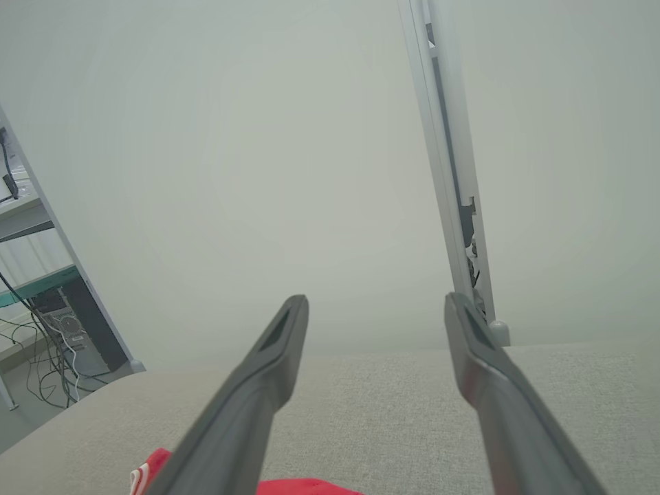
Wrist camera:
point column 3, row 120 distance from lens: 96.5 cm
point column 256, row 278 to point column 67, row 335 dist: 116.3 cm
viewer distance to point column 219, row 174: 78.4 cm
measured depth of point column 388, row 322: 72.5 cm
